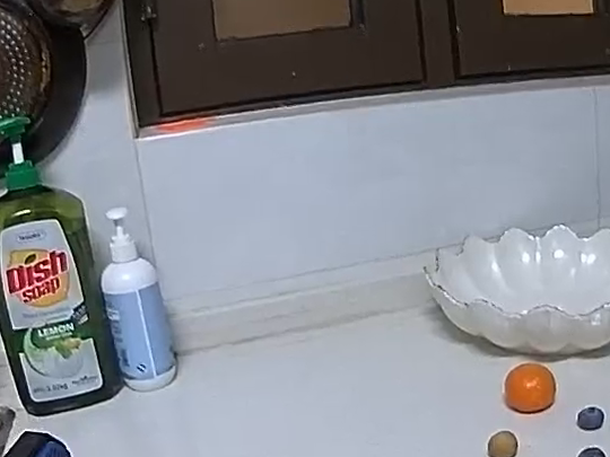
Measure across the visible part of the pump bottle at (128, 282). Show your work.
Actual span ≈ 18.9 cm
Opposite edges: (112, 208), (152, 389)
Span in pixels = √((152 - 112)² + (389 - 208)²) = 185 px
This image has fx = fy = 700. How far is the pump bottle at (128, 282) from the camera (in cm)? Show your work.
Depth = focal length · actual span / span in pixels = 700 · 18.9 / 185 = 71.5 cm
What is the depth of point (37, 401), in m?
0.633
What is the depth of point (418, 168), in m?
0.833
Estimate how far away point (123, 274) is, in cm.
66.0
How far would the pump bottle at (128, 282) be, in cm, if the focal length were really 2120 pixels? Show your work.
Depth = focal length · actual span / span in pixels = 2120 · 18.9 / 185 = 216.6 cm
